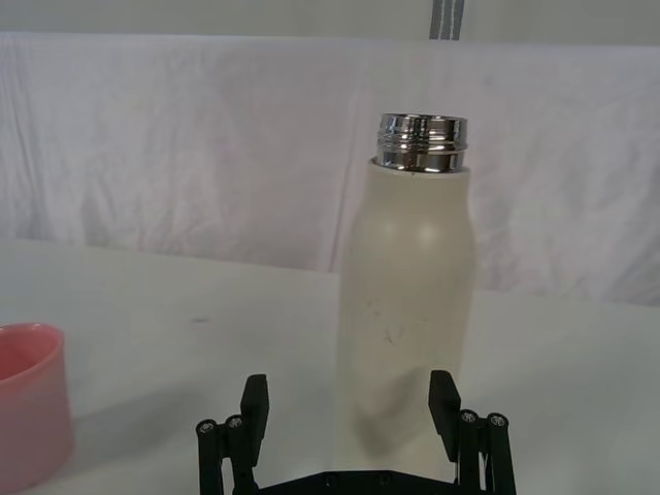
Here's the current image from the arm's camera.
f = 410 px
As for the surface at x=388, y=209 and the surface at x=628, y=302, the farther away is the surface at x=628, y=302.
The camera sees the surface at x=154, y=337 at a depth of 40.7 centimetres.
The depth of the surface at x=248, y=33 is 77.2 centimetres.
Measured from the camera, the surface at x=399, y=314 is 18.8 centimetres away.
